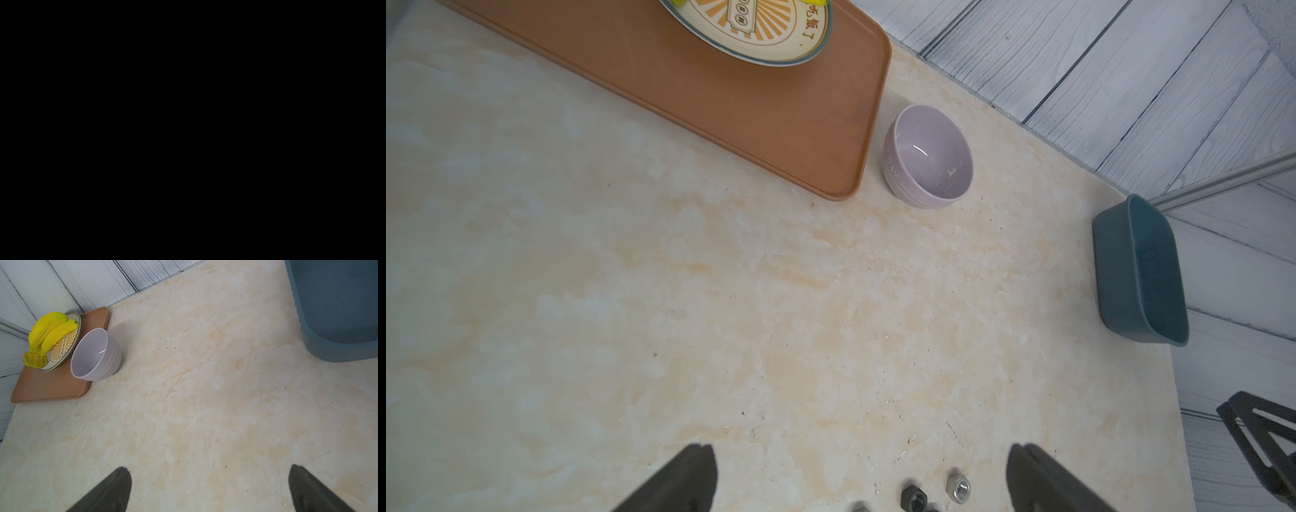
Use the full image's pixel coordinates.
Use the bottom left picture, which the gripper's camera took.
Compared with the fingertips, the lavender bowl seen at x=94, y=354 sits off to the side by 29.2 centimetres to the left.
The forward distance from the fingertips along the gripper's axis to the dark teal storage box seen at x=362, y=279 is 21.9 centimetres.
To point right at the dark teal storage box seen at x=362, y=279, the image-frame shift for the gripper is up.
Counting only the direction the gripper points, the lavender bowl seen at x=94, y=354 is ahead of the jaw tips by 32.7 centimetres.
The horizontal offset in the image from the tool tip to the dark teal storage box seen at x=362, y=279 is 22.2 centimetres to the right.
